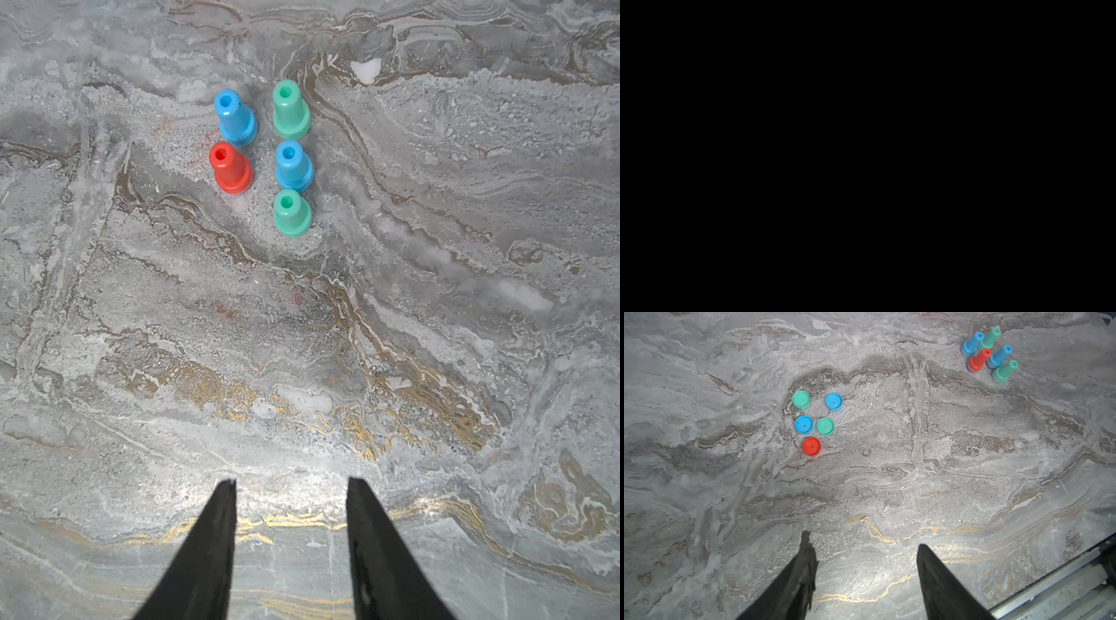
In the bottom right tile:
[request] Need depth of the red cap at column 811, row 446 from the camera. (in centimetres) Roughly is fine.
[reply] 25 centimetres
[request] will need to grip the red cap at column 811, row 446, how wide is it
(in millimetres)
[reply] 27 millimetres
